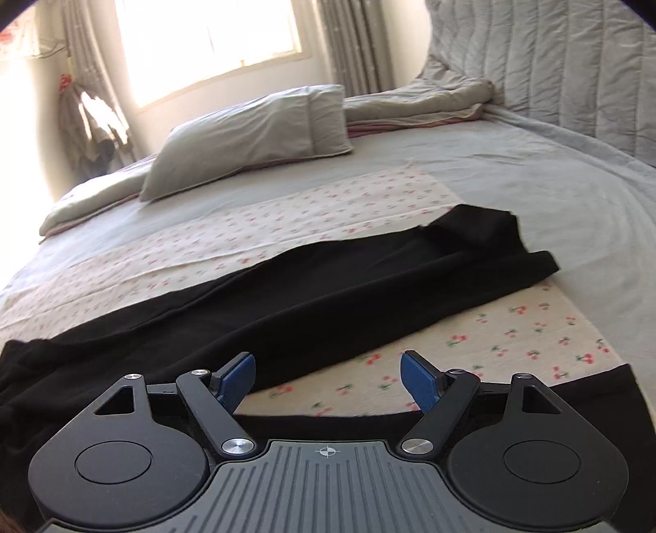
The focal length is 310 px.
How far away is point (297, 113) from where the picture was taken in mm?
729

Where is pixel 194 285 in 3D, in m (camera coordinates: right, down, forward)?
(-0.172, 0.004, 0.361)

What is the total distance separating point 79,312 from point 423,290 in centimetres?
53.9

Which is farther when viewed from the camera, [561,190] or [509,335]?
[561,190]

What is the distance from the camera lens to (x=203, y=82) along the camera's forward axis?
184.8 centimetres

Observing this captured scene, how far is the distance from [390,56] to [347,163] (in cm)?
196.1

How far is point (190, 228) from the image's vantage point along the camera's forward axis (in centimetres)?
54.7

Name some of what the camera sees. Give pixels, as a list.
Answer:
- black fabric pants (328, 295)

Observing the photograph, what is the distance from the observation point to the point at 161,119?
75.70 inches

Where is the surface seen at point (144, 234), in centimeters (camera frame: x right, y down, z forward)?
(-41.8, -10.8, 59.1)

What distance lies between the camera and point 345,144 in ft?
2.396

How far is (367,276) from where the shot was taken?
332 millimetres

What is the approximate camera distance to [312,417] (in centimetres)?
20.1

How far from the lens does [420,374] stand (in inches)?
4.17

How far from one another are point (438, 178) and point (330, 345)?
0.407 metres

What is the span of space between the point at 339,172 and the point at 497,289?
0.451 metres

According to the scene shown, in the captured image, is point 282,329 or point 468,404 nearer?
point 468,404

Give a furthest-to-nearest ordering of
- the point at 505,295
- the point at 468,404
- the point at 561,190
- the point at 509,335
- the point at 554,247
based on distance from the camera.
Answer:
the point at 561,190 > the point at 554,247 > the point at 505,295 > the point at 509,335 > the point at 468,404
